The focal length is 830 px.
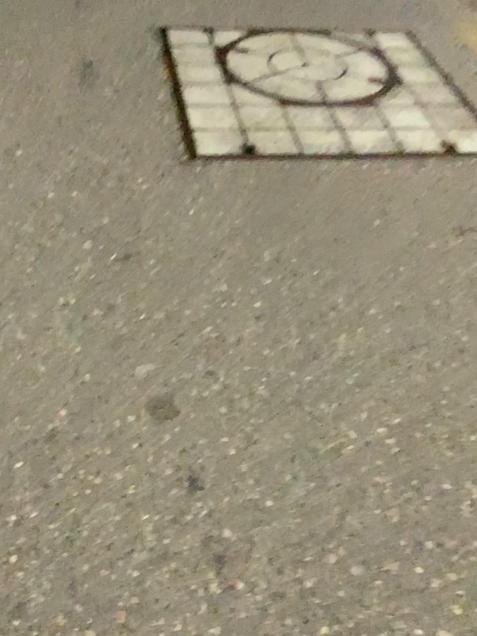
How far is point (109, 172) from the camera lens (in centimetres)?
262

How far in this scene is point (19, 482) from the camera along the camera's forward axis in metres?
1.66

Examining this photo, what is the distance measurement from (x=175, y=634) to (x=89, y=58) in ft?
8.05

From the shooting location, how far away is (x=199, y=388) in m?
1.93

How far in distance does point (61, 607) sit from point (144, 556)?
0.18 meters

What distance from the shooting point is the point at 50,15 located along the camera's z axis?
11.8 feet

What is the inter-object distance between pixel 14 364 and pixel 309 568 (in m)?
0.81

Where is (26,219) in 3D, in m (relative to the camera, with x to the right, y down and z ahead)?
(-0.61, -0.28, 2.37)

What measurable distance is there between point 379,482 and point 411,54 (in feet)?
7.80

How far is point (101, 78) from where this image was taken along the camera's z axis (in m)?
3.14

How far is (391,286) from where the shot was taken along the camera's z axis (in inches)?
90.9

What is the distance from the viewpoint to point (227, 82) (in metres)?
3.18

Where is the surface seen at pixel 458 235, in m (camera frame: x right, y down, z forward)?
(0.66, -0.25, 2.54)

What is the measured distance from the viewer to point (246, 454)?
1788mm

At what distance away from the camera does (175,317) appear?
6.93 feet

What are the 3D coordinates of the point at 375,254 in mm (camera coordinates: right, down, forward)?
(395, -183, 2418)
